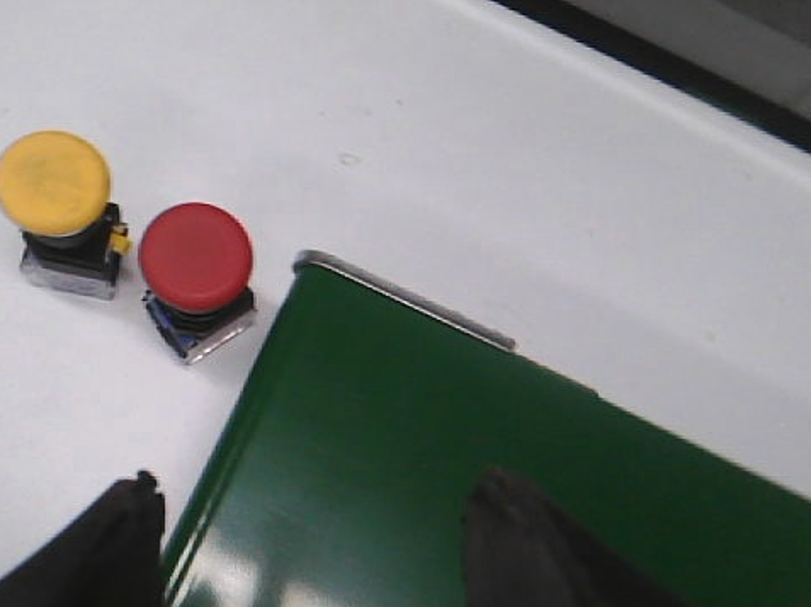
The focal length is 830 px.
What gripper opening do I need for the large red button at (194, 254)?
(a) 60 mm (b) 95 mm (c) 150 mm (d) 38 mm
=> d
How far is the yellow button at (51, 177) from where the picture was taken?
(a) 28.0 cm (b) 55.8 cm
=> a
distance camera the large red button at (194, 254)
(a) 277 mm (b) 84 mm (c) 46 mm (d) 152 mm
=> a
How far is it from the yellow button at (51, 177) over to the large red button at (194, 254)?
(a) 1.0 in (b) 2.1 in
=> b
